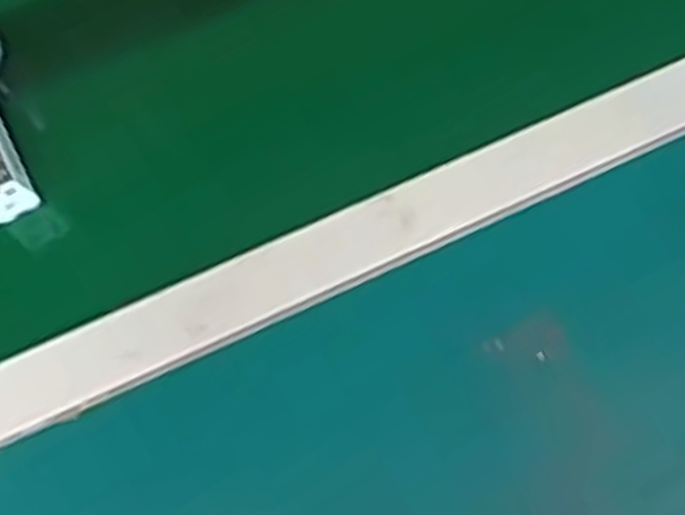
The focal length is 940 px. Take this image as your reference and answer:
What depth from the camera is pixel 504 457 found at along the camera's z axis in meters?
0.46

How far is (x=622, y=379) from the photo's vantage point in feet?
1.54

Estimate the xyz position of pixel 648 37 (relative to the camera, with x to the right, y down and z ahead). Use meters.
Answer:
(0.190, -0.136, 0.554)

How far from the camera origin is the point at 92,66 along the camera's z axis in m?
0.62

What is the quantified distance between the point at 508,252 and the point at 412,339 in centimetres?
6.6

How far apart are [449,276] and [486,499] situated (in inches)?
4.29

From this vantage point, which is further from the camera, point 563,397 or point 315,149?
point 315,149

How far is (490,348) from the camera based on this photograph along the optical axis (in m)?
0.48

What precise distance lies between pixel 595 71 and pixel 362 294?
0.729 feet

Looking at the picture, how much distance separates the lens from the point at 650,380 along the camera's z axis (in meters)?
0.47

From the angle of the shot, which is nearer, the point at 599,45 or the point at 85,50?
the point at 599,45

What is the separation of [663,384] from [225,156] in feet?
0.99

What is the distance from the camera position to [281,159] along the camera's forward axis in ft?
2.00

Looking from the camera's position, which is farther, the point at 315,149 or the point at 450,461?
the point at 315,149

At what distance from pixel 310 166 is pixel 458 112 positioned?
101 mm

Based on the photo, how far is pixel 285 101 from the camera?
2.011ft

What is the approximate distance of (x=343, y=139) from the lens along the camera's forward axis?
613 mm

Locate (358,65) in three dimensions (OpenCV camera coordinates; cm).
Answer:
(1.0, -12.5, 61.0)

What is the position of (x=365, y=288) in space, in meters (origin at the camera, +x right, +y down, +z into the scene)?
(0.012, 0.015, 0.474)

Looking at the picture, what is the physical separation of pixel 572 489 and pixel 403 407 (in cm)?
9.0

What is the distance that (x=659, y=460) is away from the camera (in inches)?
17.78

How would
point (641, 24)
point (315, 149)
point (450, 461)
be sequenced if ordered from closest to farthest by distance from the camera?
point (450, 461)
point (641, 24)
point (315, 149)

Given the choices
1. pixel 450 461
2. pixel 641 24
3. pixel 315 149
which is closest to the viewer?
pixel 450 461
